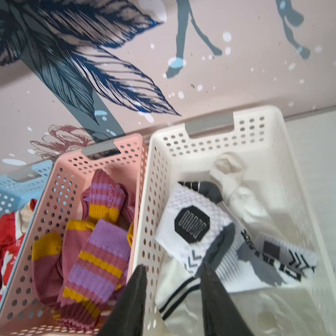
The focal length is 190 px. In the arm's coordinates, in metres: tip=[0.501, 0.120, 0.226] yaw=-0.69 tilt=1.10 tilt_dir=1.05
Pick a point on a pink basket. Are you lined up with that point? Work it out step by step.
Pink basket: pixel (64, 186)
Spot straight below the gripper: (222, 295)
Error right in the image ≈ -0.303 m
Error up in the image ≈ 0.185 m
Image right, in the arm's axes = (cos(yaw), sin(yaw)) = (cos(-0.69), sin(-0.69)) = (0.771, -0.637)
Image up, in the arm's axes = (-sin(yaw), cos(yaw)) = (0.637, 0.771)
Move = error right · image right + error up · image up = -0.303 · (0.771, -0.637) + 0.185 · (0.637, 0.771) = (-0.116, 0.336) m
New position = tip + move = (0.501, 0.120) + (-0.116, 0.336) = (0.385, 0.456) m
Length of the move = √((-0.116)² + 0.336²) = 0.355 m
Lined up (within 0.02 m)? 0.355 ≥ 0.02, so no
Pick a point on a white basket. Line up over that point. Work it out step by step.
White basket: pixel (276, 140)
Spot straight below the gripper: (222, 295)
Error right in the image ≈ 0.116 m
Error up in the image ≈ 0.185 m
Image right, in the arm's axes = (cos(yaw), sin(yaw)) = (cos(-0.69), sin(-0.69)) = (0.771, -0.637)
Image up, in the arm's axes = (-sin(yaw), cos(yaw)) = (0.637, 0.771)
Move = error right · image right + error up · image up = 0.116 · (0.771, -0.637) + 0.185 · (0.637, 0.771) = (0.207, 0.069) m
New position = tip + move = (0.501, 0.120) + (0.207, 0.069) = (0.708, 0.189) m
Length of the move = √(0.207² + 0.069²) = 0.218 m
Lined up to begin with (within 0.02 m)? 0.218 ≥ 0.02, so no
